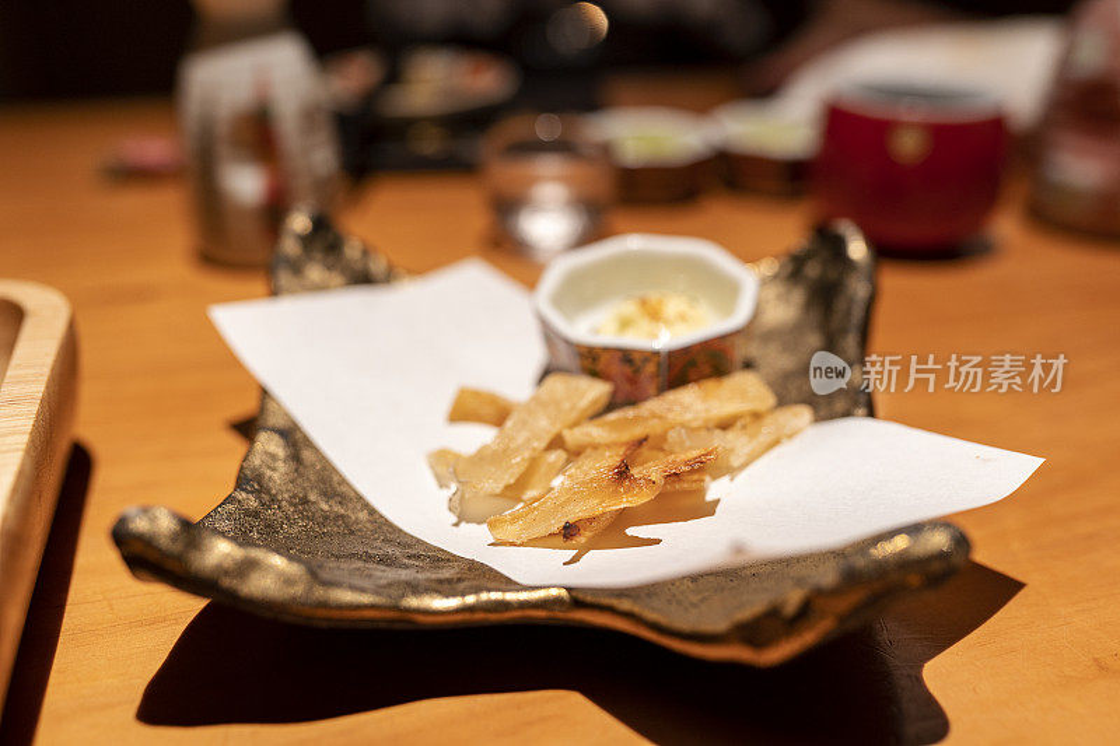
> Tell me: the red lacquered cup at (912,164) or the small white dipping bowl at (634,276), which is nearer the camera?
small white dipping bowl
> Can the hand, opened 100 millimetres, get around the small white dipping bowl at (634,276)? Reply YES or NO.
YES
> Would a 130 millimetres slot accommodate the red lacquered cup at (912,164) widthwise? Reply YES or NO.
YES
